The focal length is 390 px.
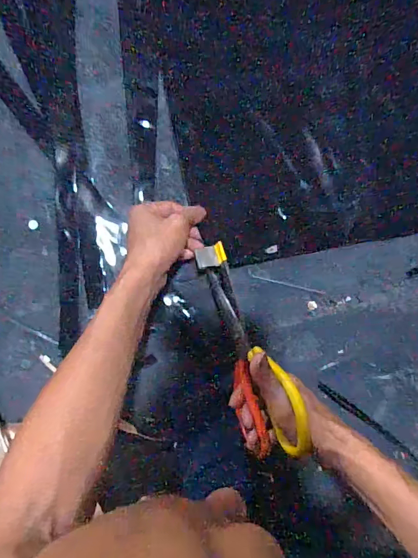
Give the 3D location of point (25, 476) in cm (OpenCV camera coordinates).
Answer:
(-13.5, 14.5, 28.6)

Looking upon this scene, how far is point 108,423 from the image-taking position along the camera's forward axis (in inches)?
13.17

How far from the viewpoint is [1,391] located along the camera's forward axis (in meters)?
0.490

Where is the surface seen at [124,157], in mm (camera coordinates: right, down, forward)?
(-110, -158, 506)

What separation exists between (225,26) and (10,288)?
42.4 cm

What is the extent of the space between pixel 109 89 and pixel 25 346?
0.342m

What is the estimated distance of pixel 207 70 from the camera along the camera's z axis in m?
0.490

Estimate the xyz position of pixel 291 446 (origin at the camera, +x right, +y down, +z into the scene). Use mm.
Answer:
(78, 159, 369)

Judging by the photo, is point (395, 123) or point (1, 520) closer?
point (1, 520)

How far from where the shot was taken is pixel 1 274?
0.497 meters

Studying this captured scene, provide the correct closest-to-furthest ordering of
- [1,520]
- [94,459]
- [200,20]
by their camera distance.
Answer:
[1,520] < [94,459] < [200,20]

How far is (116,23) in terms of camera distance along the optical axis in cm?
46.9

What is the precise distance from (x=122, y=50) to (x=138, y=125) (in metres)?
0.089

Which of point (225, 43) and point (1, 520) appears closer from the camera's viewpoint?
point (1, 520)

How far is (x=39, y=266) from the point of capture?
1.653 feet

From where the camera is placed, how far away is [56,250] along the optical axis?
1.657ft

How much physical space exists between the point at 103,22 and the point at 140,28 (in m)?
0.044

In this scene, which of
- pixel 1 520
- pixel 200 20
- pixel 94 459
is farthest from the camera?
pixel 200 20

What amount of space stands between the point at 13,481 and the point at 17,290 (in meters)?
0.275

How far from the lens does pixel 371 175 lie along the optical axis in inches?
21.03

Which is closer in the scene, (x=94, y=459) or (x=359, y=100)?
(x=94, y=459)

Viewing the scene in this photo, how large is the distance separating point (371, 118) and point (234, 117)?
7.21 inches

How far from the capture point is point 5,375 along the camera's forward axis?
49.1cm
